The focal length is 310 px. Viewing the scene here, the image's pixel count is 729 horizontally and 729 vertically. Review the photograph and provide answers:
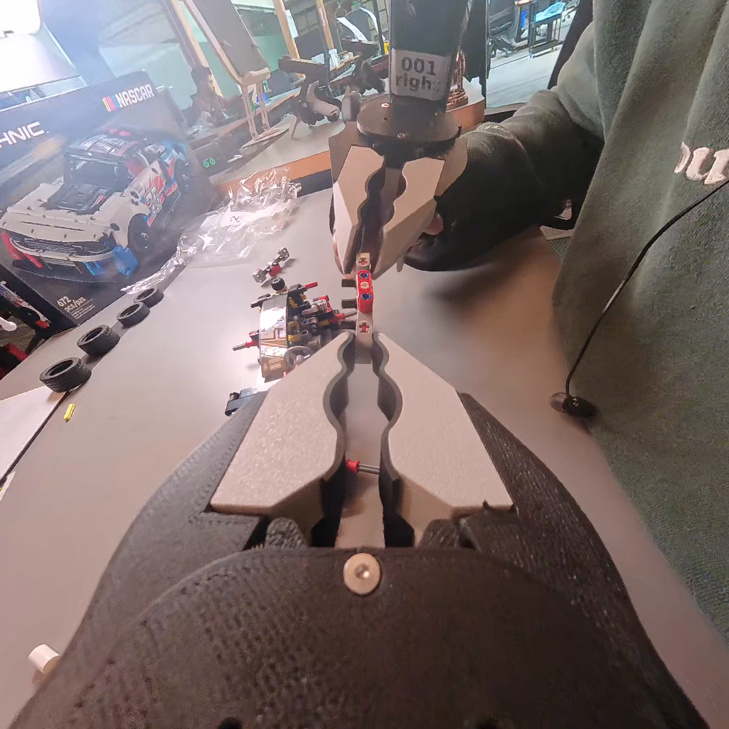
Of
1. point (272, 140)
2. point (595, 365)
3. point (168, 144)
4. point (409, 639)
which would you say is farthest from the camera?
point (272, 140)

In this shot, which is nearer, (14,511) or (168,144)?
(14,511)

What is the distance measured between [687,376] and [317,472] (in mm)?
160

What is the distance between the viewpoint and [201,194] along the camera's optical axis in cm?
64.7

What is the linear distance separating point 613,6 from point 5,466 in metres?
0.608

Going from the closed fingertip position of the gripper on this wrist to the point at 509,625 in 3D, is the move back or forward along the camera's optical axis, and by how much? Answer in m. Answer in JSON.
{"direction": "back", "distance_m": 0.108}

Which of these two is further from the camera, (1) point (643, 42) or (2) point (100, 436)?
(2) point (100, 436)

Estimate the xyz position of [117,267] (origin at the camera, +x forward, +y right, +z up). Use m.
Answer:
(0.547, -0.442, 0.173)

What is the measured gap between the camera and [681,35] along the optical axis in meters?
0.141

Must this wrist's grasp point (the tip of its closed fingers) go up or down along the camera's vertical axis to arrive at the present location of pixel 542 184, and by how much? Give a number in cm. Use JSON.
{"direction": "up", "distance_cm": 16.7}

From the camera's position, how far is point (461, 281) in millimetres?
310

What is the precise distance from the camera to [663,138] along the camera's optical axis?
0.499 feet

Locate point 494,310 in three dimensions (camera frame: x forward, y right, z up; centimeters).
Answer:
(26.8, 11.4, 4.7)

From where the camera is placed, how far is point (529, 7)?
12.157ft

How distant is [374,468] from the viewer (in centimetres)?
19.6

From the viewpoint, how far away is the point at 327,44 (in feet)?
13.374

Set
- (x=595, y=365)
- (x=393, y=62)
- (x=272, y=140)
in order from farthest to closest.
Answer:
(x=272, y=140) > (x=393, y=62) > (x=595, y=365)

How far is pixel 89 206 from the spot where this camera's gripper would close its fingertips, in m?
0.620

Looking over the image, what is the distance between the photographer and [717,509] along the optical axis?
11.4 centimetres

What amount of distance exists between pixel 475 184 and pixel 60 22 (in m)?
0.733

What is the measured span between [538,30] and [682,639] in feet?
20.074

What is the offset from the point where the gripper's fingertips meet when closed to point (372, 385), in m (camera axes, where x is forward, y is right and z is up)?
(0.096, 0.007, -0.032)

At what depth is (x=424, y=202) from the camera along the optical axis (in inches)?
7.22

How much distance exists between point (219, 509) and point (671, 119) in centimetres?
24.6

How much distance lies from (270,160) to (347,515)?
81.5 centimetres

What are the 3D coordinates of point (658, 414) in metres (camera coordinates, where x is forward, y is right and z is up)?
(0.140, 0.135, -0.023)
